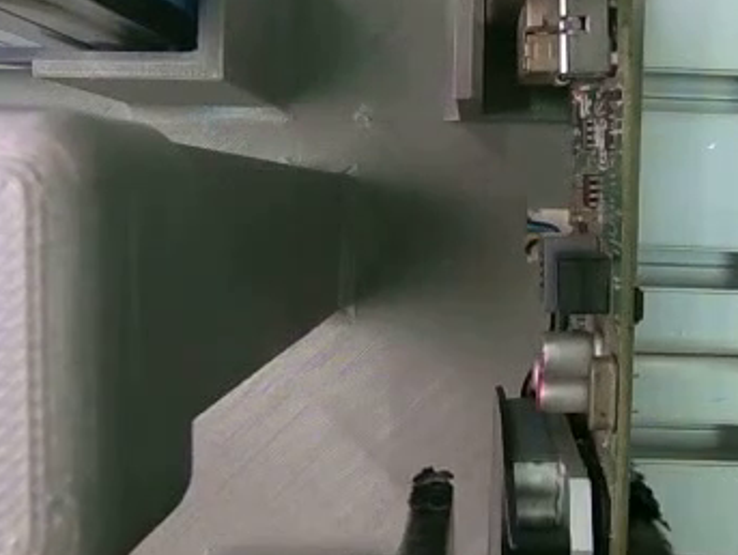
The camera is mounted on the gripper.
Measured from the camera, the closer of the spot at pixel [538, 435] and the spot at pixel [618, 117] is the spot at pixel [618, 117].
Comparing how far the spot at pixel [560, 390] and the spot at pixel [487, 248] are from the camera, the nearer is the spot at pixel [560, 390].
Taking depth into account, the spot at pixel [538, 435] and the spot at pixel [618, 117] are 4.9 cm apart.
